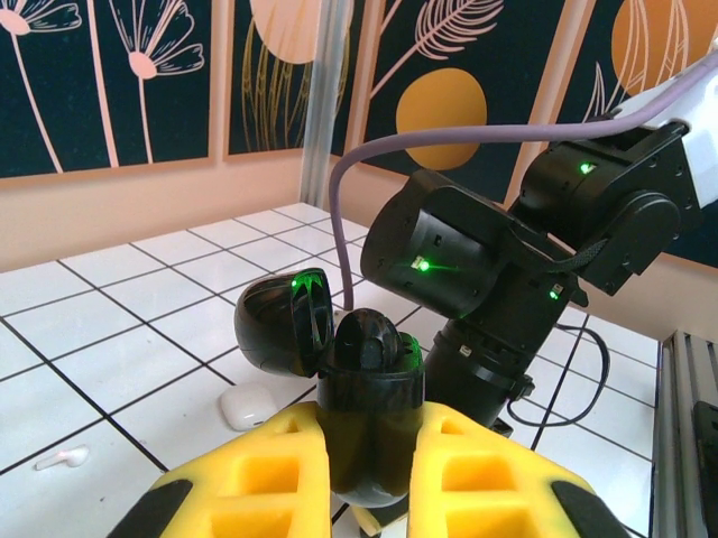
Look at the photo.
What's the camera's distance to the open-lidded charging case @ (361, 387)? I'd estimate 77 millimeters.
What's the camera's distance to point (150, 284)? I'd estimate 566 millimeters.
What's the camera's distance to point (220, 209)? I'd estimate 807 millimeters.
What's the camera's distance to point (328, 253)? I'd estimate 742 millimeters.
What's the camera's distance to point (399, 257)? I'd estimate 226 millimeters.
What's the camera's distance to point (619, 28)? I'd estimate 632 millimeters.
